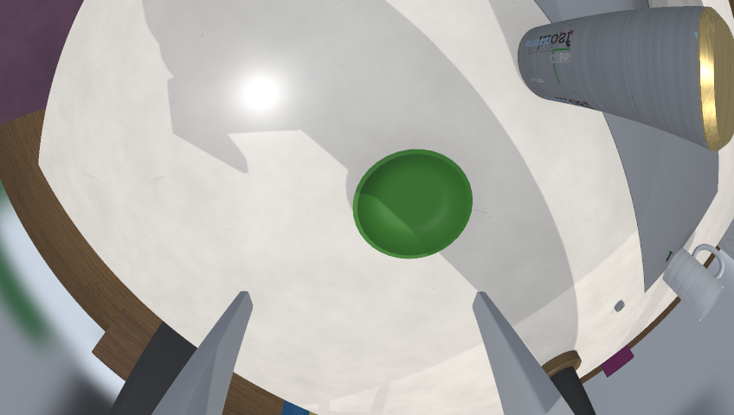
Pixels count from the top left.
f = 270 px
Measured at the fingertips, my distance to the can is 145 mm.
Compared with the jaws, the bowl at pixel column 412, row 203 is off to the right.
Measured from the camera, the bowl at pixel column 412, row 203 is 183 mm away.
